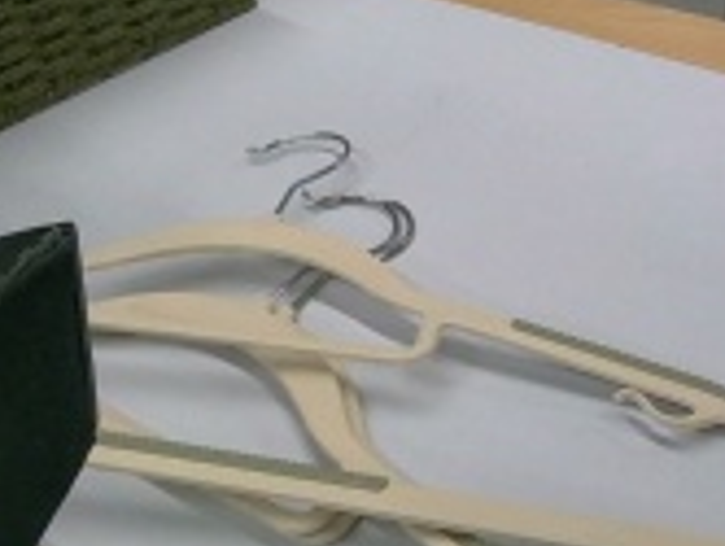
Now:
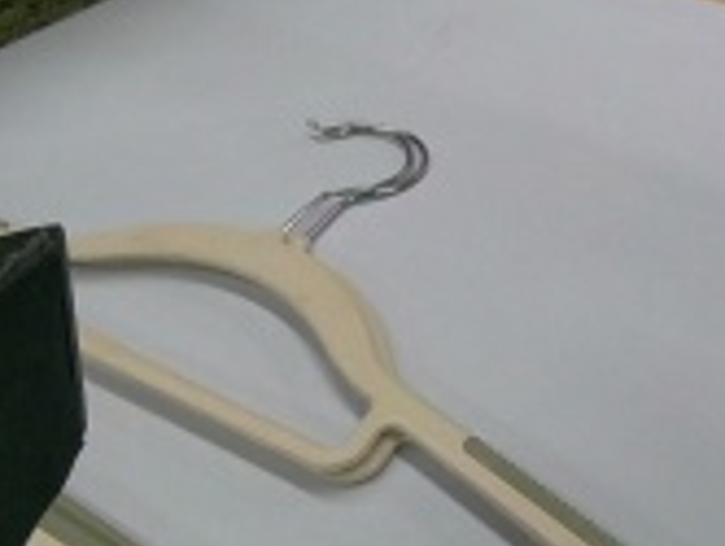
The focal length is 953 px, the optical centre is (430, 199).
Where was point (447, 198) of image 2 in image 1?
[431, 266]
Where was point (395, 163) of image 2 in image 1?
[382, 232]
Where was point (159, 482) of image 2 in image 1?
[138, 543]
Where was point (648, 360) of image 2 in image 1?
[609, 426]
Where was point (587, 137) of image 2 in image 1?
[567, 205]
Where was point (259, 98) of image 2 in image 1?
[258, 168]
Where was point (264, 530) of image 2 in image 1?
out of view
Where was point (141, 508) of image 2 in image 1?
out of view
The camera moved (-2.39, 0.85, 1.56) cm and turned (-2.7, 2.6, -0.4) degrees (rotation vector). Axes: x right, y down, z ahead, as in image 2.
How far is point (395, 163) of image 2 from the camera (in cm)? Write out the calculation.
Same point in image 1: (382, 232)
Lens distortion: small
Corrected for the turn = (382, 232) rotated by (2.7, -2.6, 0.4) degrees = (338, 187)
Parallax in x = 338 - 395 = -57 px
Pixels from centre = 338 - 430 = -92 px
Depth = (focal length * move right - pixels from centre * move ahead) / parallax = (953 * (-2.39) - (-92) * 1.56) / (-57) = (-2277.67 - (-143.52)) / (-57) = -2134.15 / (-57) = 37.4 cm
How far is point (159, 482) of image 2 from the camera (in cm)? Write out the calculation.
Same point in image 1: (138, 543)
Lens distortion: small
Corrected for the turn = (138, 543) rotated by (2.7, -2.6, 0.4) degrees = (93, 496)
Parallax in x = 93 - 159 = -66 px
Pixels from centre = 93 - 430 = -337 px
Depth = (focal length * move right - pixels from centre * move ahead) / parallax = (953 * (-2.39) - (-337) * 1.56) / (-66) = (-2277.67 - (-525.72)) / (-66) = -1751.95 / (-66) = 26.5 cm
